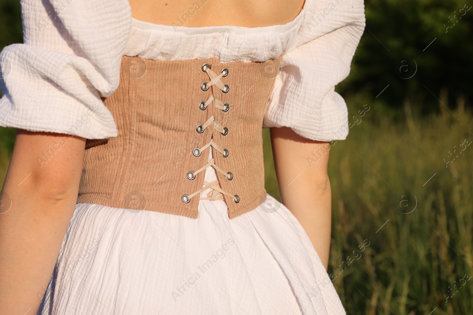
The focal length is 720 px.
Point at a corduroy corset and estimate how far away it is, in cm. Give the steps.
Pixel: (182, 137)
Opposite edges: (80, 189), (278, 70)
Apparent size = √((278 - 80)² + (189 - 70)²) = 231 px
True size ≈ 31.0 cm
Depth = focal length · true size / apparent size = 720 · 31.0 / 231 = 96.6 cm
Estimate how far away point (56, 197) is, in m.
0.89
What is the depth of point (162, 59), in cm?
93.8
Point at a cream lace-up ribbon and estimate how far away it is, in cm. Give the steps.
Pixel: (223, 151)
Opposite edges: (209, 199), (215, 73)
Apparent size = √((215 - 209)² + (199 - 73)²) = 126 px
True size ≈ 17.5 cm
Depth = focal length · true size / apparent size = 720 · 17.5 / 126 = 100.0 cm
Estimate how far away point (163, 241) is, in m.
0.94
